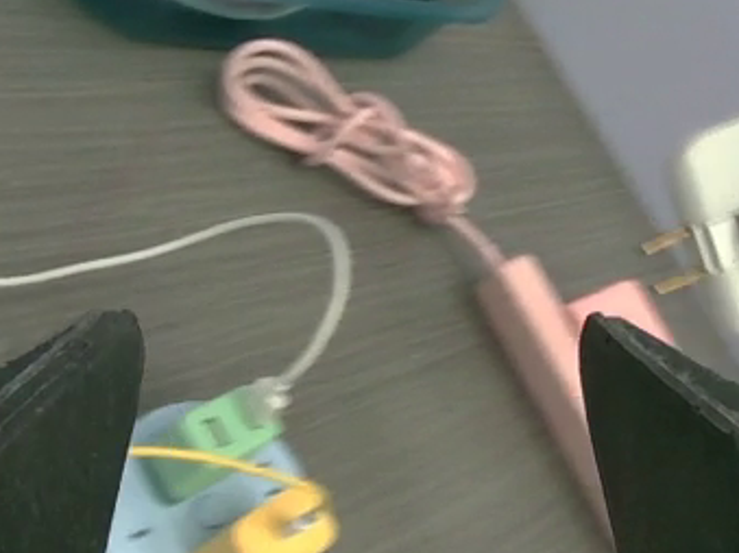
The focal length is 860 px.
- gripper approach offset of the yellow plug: 36 mm
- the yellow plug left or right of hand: left
